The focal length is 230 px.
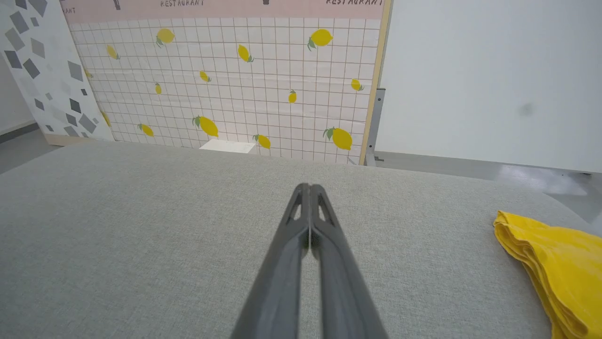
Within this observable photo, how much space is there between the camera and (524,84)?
2.823 feet

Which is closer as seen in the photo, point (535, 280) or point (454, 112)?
point (535, 280)

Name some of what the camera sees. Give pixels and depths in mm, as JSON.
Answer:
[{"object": "garment", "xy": [555, 269], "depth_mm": 211}]

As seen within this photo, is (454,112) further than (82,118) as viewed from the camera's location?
No

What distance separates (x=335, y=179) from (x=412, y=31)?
0.785m

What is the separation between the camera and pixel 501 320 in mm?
202

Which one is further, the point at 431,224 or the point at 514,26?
the point at 514,26

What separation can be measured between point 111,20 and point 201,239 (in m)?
1.086

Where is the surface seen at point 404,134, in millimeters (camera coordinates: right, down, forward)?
(467, -155, 1054)

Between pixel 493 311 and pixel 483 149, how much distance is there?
3.436 feet

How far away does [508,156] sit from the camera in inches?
39.65

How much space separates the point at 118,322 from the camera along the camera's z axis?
195 millimetres

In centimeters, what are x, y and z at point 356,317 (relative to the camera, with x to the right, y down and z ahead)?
(1.3, 3.5, 5.4)

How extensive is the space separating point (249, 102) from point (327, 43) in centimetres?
36.8

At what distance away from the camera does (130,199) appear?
333 millimetres

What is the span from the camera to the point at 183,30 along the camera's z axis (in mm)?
839

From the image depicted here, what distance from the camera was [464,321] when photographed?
201mm

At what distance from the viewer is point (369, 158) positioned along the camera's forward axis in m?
1.059
